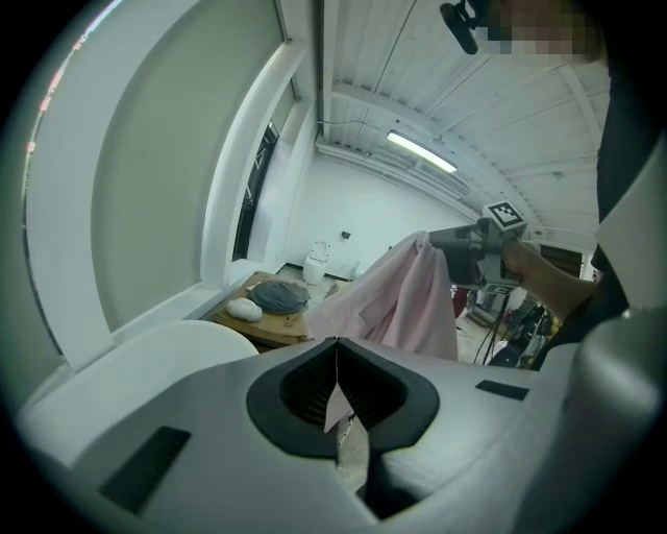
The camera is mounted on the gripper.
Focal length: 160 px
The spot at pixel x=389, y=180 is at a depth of 3.37 metres.
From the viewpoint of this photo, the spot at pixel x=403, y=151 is 2.65 metres away.
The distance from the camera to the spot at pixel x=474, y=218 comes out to 3.32 metres.
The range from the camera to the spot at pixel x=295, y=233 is 3.34 metres.
